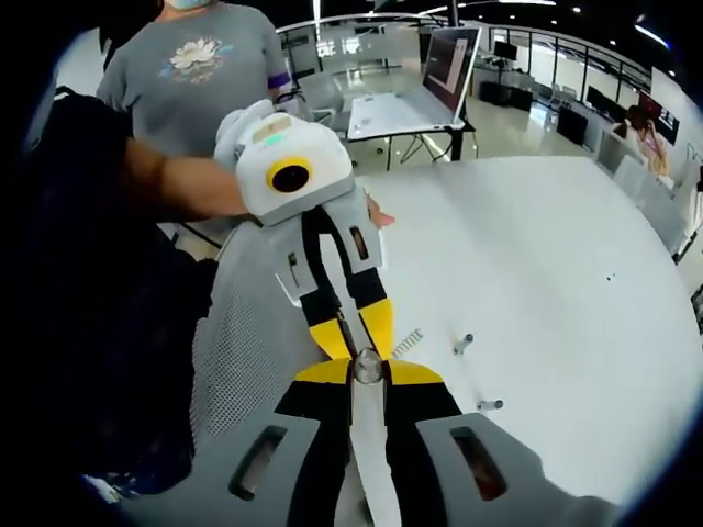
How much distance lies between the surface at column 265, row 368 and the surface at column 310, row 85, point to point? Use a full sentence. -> distance from the surface at column 265, row 368 to the surface at column 310, row 85 is roughly 8ft
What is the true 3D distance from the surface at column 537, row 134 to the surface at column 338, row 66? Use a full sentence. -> The surface at column 537, row 134 and the surface at column 338, row 66 sit about 14ft from each other.
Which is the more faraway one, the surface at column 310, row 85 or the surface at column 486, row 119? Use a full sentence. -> Between the surface at column 310, row 85 and the surface at column 486, row 119, the one lying at greater depth is the surface at column 486, row 119.
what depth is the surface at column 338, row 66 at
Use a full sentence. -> The camera's distance to the surface at column 338, row 66 comes out to 12ft.
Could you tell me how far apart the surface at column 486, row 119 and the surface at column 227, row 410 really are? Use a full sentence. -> The distance separating the surface at column 486, row 119 and the surface at column 227, row 410 is roughly 14ft.
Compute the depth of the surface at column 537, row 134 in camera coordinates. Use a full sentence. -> The estimated depth of the surface at column 537, row 134 from the camera is 9ft.
